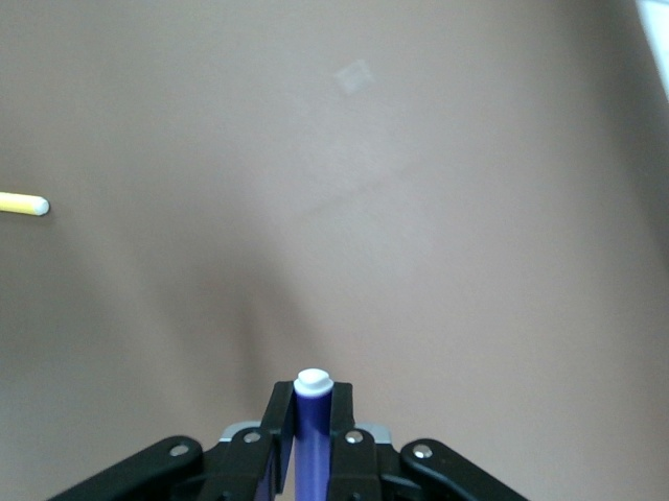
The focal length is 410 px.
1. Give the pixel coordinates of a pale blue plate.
Not in the image
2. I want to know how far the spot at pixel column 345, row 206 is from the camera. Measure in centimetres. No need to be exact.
37
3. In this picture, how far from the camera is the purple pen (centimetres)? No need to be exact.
15
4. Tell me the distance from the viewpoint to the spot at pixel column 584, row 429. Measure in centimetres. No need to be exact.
41
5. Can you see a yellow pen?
Yes
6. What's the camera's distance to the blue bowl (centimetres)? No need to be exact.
No blue bowl in view
